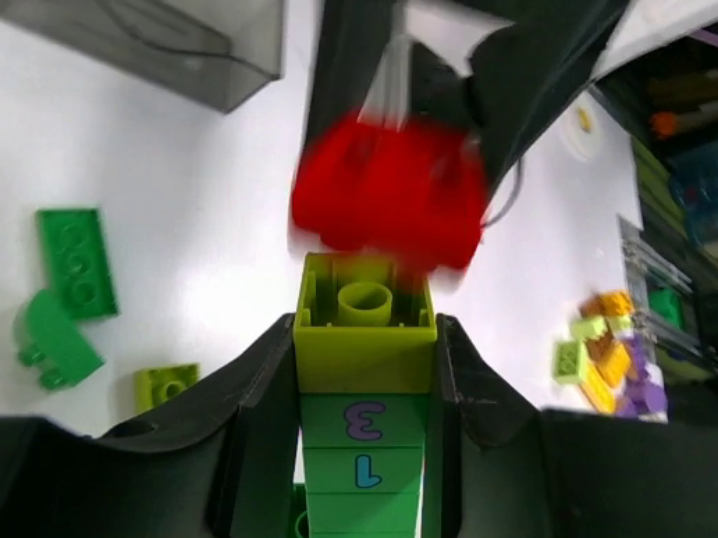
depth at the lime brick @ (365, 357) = 5 inches.
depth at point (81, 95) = 13 inches.
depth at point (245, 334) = 15 inches.
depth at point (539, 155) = 29 inches.
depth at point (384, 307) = 5 inches.
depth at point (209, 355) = 14 inches.
